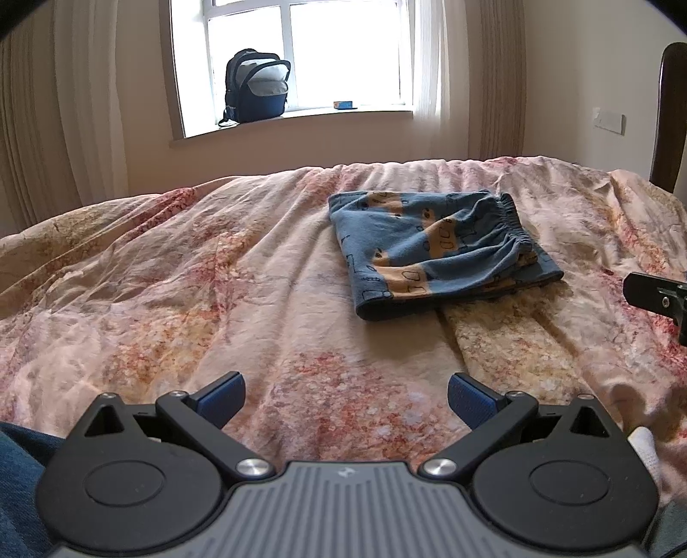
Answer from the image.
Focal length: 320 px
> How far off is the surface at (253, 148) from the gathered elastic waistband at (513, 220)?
154.7 cm
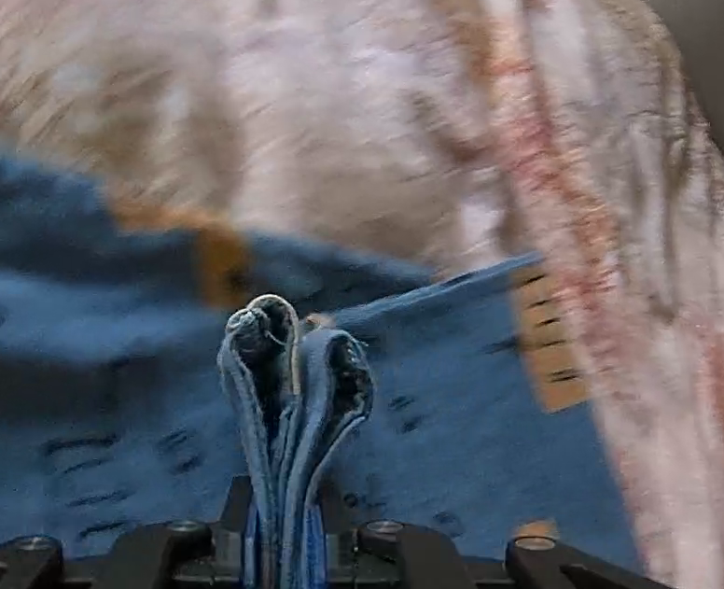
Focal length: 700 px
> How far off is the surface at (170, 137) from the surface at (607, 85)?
37.7 cm
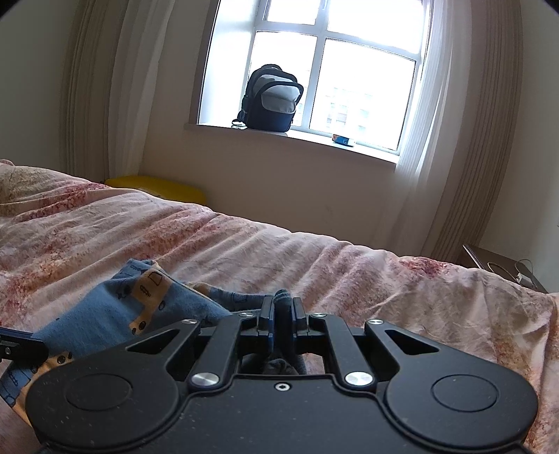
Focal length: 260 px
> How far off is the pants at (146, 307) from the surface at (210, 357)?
12.5 cm
